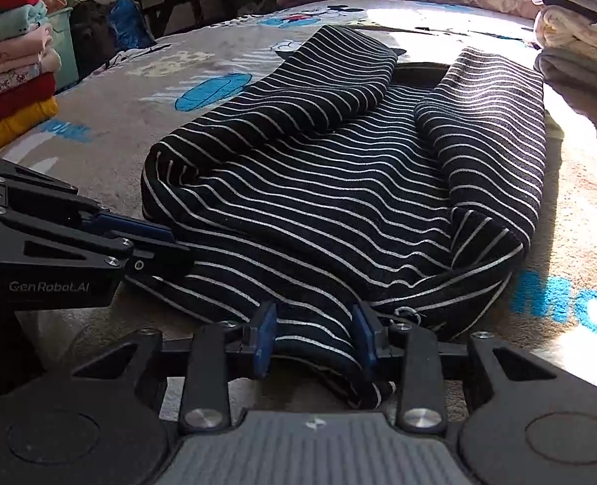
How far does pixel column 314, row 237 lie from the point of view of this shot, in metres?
0.19 m

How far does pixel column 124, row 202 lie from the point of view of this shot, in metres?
0.26 m

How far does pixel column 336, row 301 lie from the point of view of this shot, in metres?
0.17 m

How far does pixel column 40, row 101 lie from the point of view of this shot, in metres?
0.46 m

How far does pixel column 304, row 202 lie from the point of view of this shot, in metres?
0.22 m

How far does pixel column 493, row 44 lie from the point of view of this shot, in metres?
0.54 m

